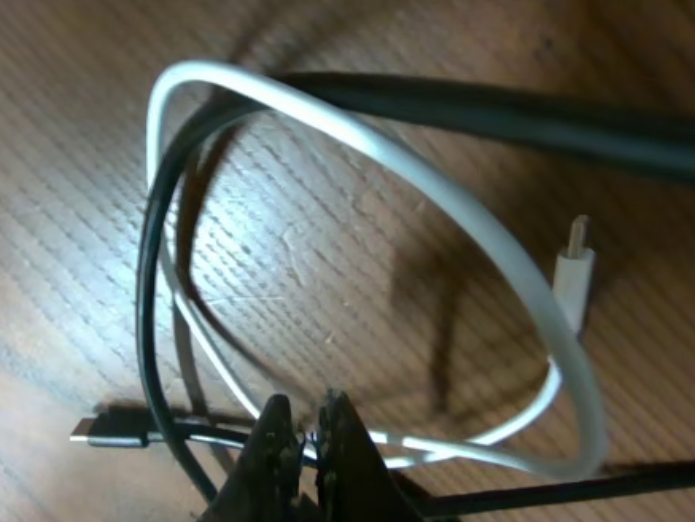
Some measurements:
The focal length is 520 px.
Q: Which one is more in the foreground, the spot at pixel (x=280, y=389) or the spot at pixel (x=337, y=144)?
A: It looks like the spot at pixel (x=337, y=144) is nearer.
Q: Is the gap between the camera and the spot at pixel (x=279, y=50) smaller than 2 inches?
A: no
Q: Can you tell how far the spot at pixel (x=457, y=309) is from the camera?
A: Roughly 4.8 inches.
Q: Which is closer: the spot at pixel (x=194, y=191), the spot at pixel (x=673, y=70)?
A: The spot at pixel (x=673, y=70) is in front.
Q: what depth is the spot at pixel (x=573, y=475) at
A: That's 5.2 inches.
